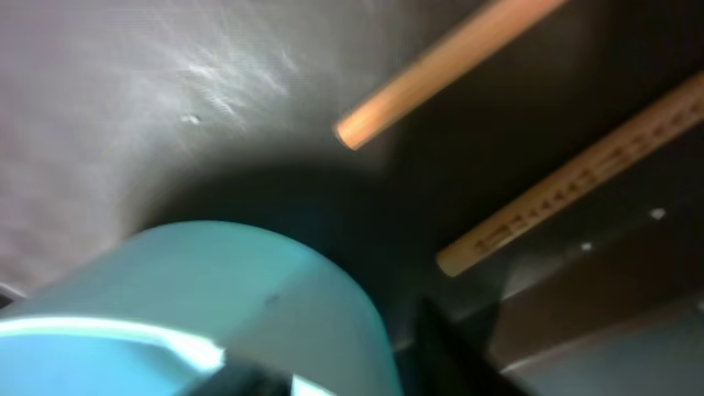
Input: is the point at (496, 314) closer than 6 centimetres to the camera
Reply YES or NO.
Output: NO
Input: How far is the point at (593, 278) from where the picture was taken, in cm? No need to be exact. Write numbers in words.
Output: ten centimetres
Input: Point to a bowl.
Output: (220, 287)
